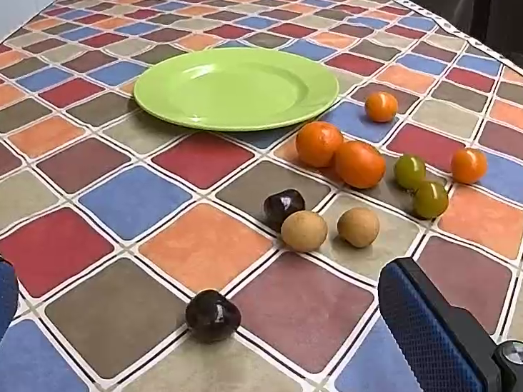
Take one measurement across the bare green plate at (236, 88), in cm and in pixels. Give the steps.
True size ≈ 22.3 cm
Edge pixels: (131, 93), (340, 85)
Size in pixels = √((340 - 131)² + (93 - 85)²) = 209 px
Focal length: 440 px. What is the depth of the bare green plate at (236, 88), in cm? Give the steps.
Depth = focal length × true size / size in pixels = 440 × 22.3 / 209 = 46.9 cm
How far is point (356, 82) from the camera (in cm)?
50.8
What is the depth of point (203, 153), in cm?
38.6
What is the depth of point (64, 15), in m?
0.908
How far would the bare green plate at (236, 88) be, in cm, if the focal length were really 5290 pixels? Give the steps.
Depth = focal length × true size / size in pixels = 5290 × 22.3 / 209 = 564.4 cm
